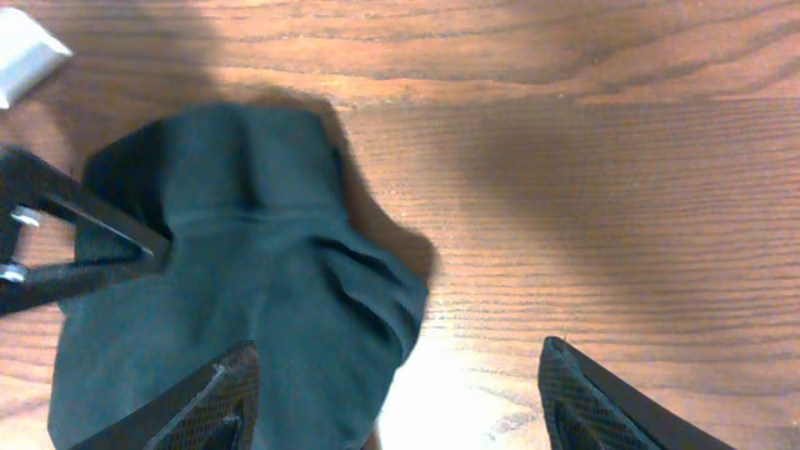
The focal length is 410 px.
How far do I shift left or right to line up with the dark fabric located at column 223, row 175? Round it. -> left 0.11 m
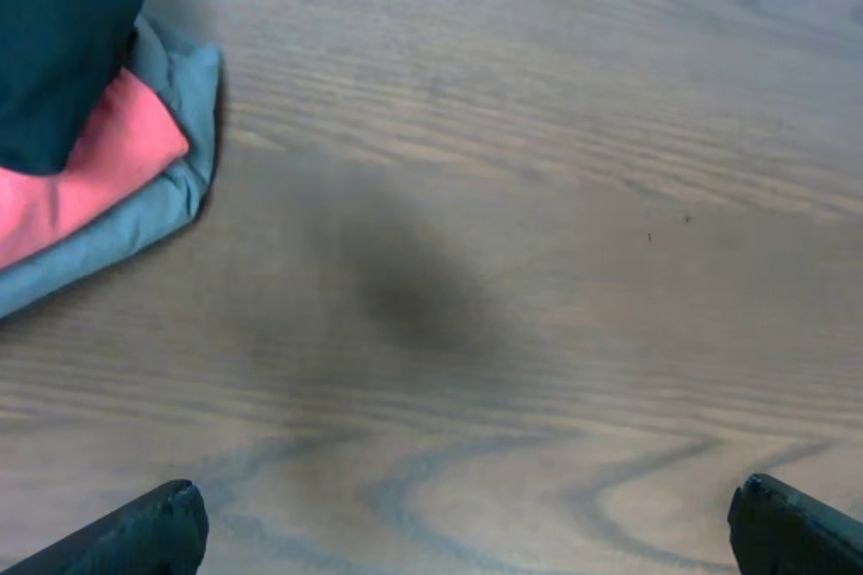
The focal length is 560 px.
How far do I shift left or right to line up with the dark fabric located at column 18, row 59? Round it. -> left 0.16 m
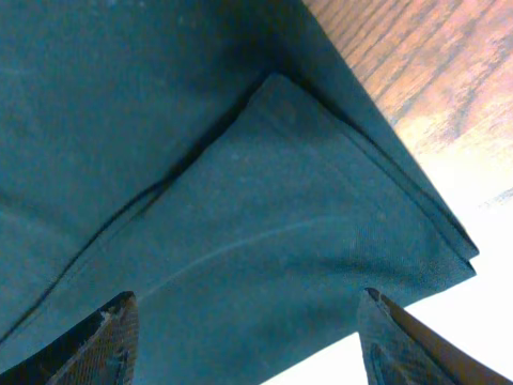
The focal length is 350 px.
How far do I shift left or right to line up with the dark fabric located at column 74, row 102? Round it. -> left 0.10 m
